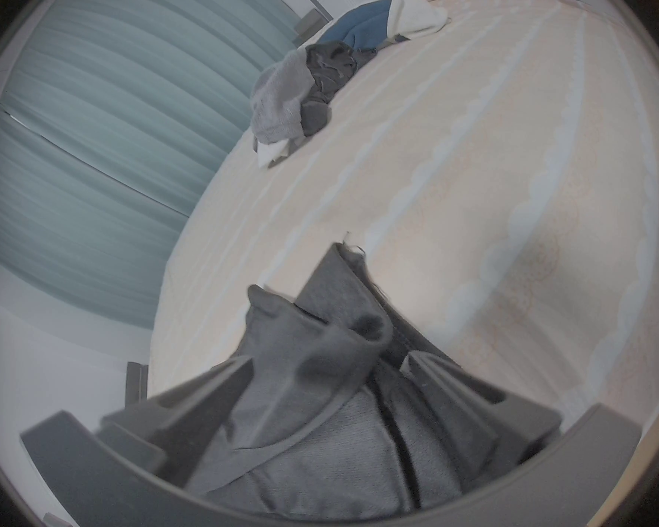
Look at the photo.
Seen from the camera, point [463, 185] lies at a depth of 10.7 cm.
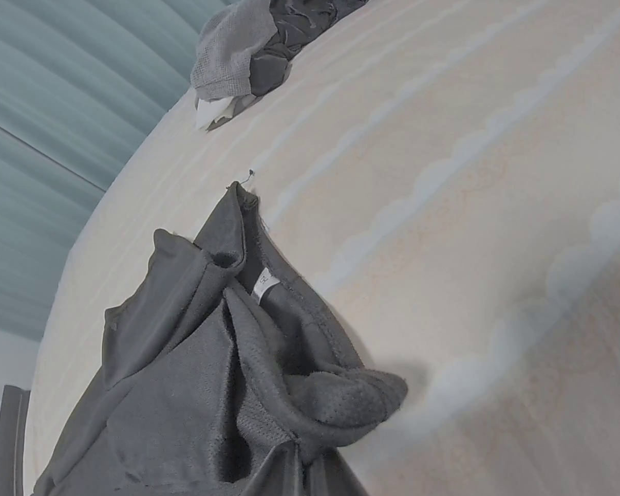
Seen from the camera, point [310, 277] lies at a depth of 13.8 cm.
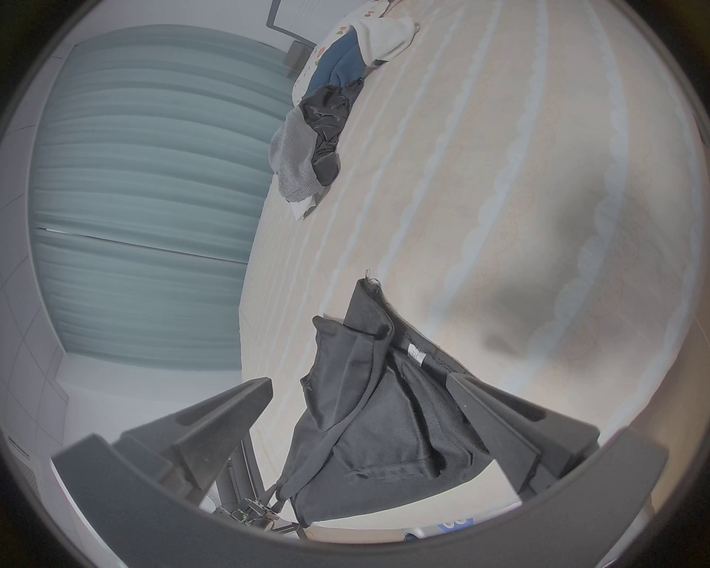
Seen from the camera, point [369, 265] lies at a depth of 22.1 cm.
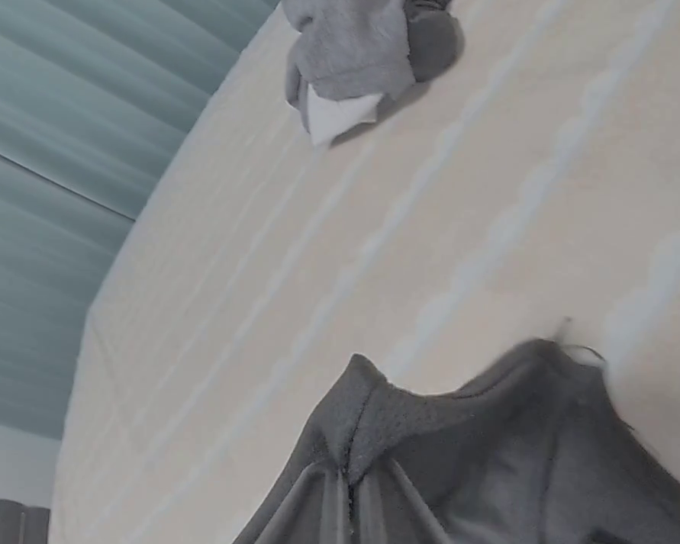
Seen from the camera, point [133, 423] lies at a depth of 49.0 cm.
